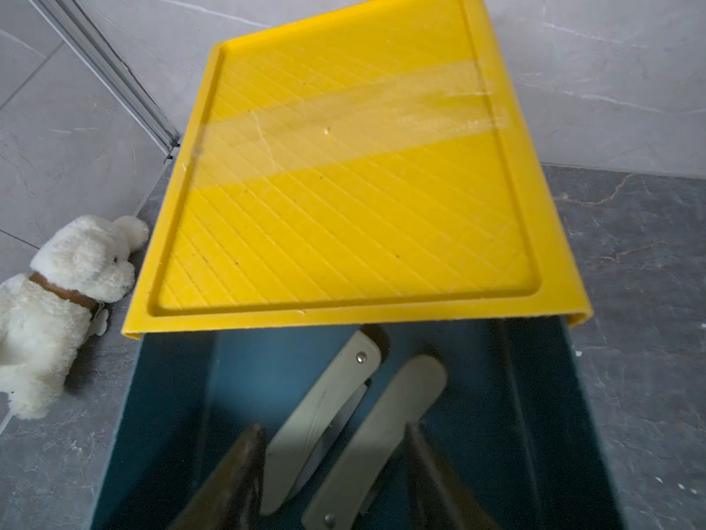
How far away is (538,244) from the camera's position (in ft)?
0.360

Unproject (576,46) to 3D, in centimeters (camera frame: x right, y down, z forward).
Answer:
(20.4, -18.7, 28.5)

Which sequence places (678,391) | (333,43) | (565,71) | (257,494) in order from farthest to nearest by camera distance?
1. (565,71)
2. (678,391)
3. (333,43)
4. (257,494)

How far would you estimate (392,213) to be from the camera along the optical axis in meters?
0.126

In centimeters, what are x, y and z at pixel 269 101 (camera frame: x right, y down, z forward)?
(-5.0, -8.9, 17.2)

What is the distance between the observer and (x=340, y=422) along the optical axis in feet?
0.514

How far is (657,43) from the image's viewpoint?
267 millimetres

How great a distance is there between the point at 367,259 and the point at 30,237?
57.7 cm

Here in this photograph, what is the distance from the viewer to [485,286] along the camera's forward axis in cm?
10.8

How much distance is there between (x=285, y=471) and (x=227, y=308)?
87 mm

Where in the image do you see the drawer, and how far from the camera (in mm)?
(548, 413), 124 mm

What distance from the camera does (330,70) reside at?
0.565 feet

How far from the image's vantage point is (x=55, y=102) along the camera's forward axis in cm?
42.0

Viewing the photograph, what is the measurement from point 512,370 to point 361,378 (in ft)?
0.251

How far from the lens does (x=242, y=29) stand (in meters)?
0.363

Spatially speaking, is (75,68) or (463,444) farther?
(75,68)

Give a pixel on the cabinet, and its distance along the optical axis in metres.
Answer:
(342, 183), 0.137 metres

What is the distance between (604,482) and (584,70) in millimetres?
346

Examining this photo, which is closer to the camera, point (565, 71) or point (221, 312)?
point (221, 312)
